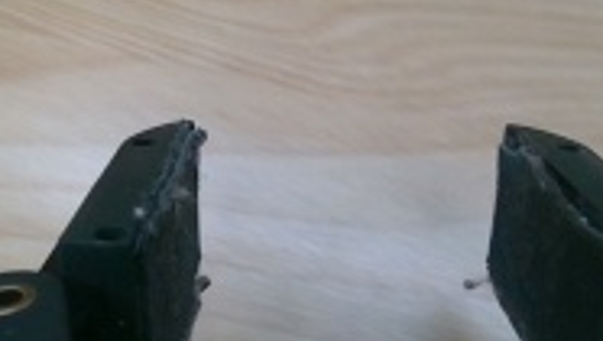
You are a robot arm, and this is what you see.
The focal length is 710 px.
[request] Please tell me the depth of pixel (260, 287) as seen from the camera. Give it in cm.
[reply] Its depth is about 12.5 centimetres.
[request] Does pixel (546, 4) lie farther from the camera than pixel (228, 300)? True or false?
[reply] true
[request] From this vantage point, how far off is pixel (228, 258), in cm?
[reply] Looks like 12.8 centimetres.
